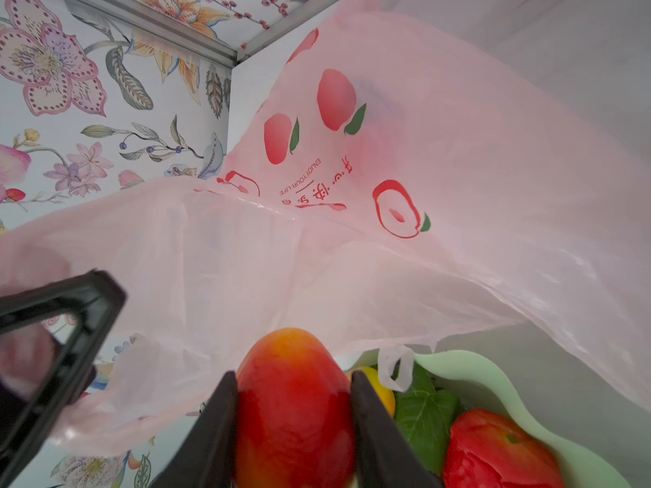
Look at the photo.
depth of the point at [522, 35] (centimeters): 23.6
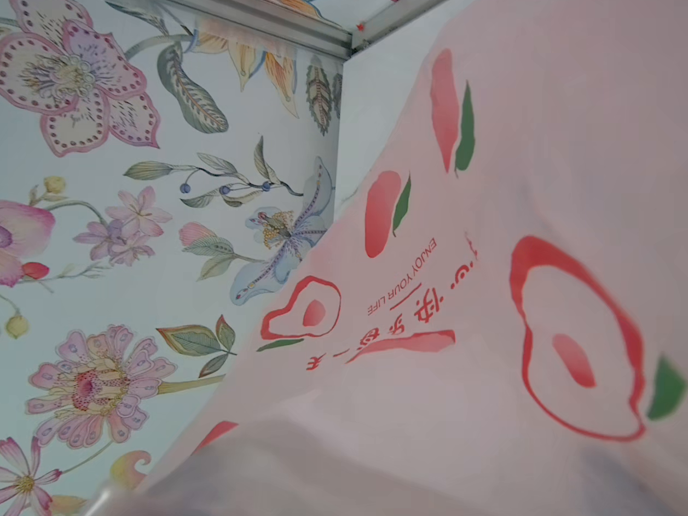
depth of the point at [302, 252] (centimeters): 60.8
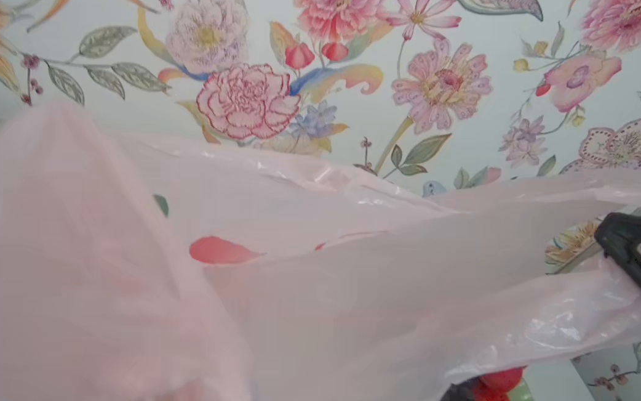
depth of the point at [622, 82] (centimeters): 73.2
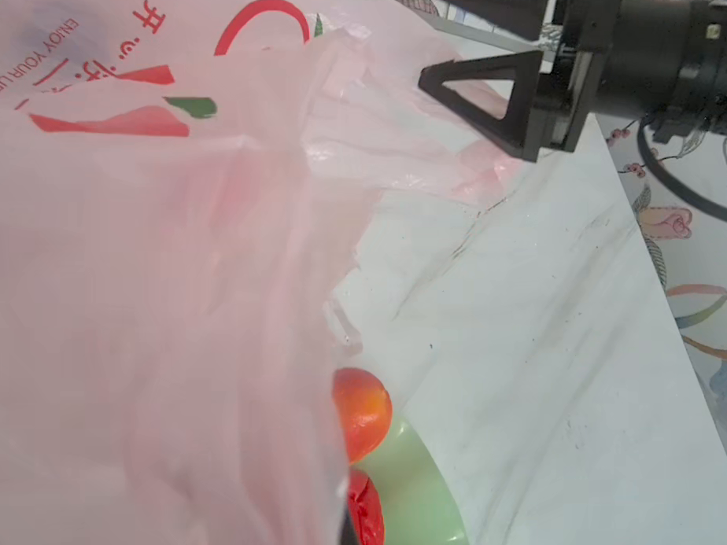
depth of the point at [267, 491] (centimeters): 11.2
